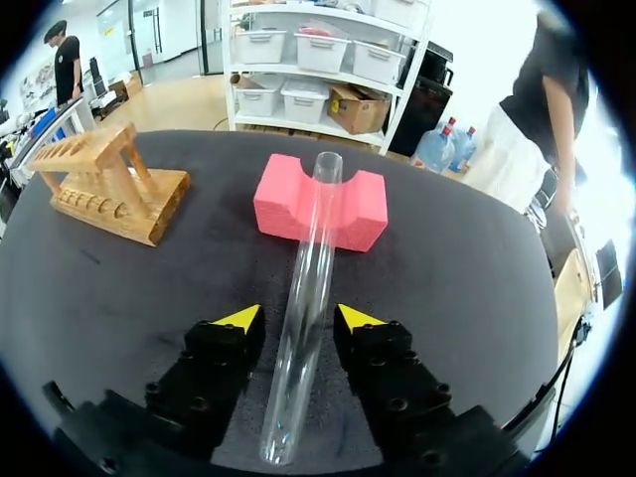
Point [454, 268] and point [444, 115]: distance, in cm?
About 197.0cm apart.
Taking point [347, 286] as the closer one, how much farther is point [433, 131], in cm?
About 98.3cm.
Compute the norm of the vector from point [262, 238] to point [311, 103]. [cm]
Roughly 132.0cm.
Which sits closer to the camera, point [454, 268] or point [444, 115], in this frame?
Should be point [454, 268].
Estimate the camera's range to point [311, 103]. [cm]
Point [311, 103] sits about 117.4cm away.
Tell me the distance between the camera and point [359, 303]. [cm]
Maybe 12.8cm.
From the viewpoint of this shot, is point [262, 238] under 31cm away?
Yes.
